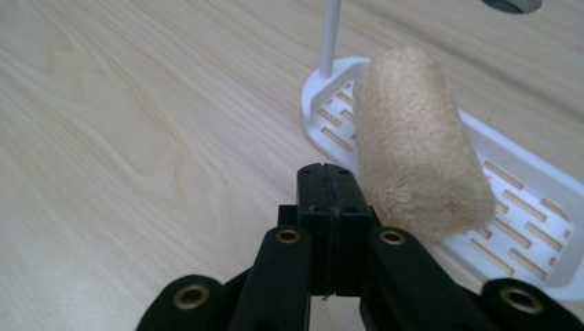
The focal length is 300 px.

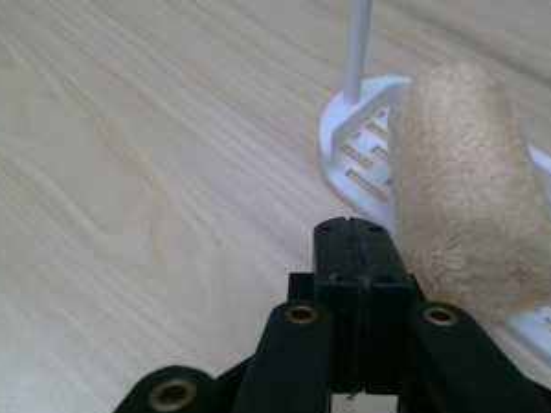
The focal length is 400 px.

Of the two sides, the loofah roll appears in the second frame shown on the right.
